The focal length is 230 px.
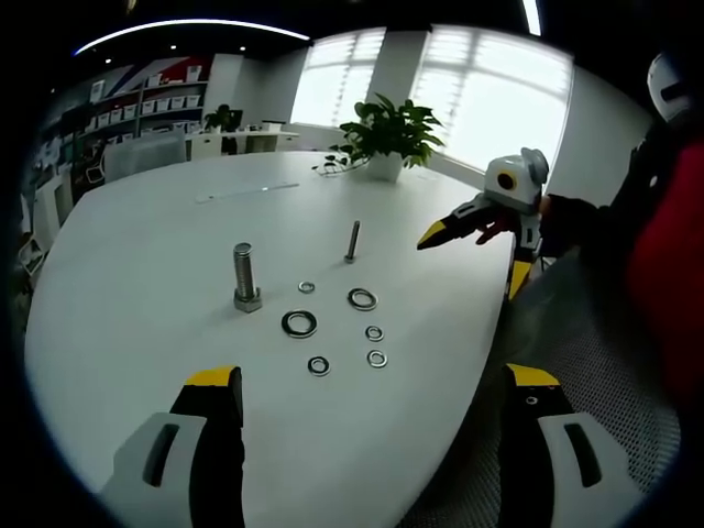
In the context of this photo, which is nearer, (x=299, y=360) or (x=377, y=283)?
(x=299, y=360)

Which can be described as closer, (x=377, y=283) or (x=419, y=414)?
(x=419, y=414)

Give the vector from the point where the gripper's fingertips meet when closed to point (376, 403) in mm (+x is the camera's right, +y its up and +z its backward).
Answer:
(8, -52, -54)

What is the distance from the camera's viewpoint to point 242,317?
20.9cm

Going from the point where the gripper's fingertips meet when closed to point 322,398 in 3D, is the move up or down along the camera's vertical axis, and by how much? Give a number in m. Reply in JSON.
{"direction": "down", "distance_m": 0.045}

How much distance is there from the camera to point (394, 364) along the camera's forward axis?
0.678ft

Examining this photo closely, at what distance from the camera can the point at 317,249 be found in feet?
1.140

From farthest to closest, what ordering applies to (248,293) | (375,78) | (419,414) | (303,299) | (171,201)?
(375,78)
(171,201)
(303,299)
(248,293)
(419,414)

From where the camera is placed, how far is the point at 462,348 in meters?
0.241

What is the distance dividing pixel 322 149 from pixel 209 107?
10.120 ft

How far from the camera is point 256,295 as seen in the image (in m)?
0.220

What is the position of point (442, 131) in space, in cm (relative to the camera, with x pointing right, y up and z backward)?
(95.8, 165.4, -234.2)

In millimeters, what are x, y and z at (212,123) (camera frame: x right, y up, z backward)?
(-2057, 1982, -2227)

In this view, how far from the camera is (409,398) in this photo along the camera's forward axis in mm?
178

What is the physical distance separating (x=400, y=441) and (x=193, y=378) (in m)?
0.151

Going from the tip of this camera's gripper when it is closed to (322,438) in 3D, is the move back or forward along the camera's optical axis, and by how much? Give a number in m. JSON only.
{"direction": "forward", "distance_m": 0.019}

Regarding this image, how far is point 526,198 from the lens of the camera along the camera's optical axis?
8.74 inches

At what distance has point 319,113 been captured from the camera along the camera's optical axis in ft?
11.140

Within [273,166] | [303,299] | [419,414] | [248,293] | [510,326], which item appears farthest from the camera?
[273,166]

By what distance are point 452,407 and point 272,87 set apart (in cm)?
591.5

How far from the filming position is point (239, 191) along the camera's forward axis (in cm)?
49.3

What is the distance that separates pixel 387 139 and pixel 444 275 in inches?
25.79

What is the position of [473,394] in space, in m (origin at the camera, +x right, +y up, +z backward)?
(0.110, -0.125, -0.189)

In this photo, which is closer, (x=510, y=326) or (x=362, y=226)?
(x=510, y=326)

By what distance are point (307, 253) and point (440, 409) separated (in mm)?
265

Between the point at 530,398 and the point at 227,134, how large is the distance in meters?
3.221

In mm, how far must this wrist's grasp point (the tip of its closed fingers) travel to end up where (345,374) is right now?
81
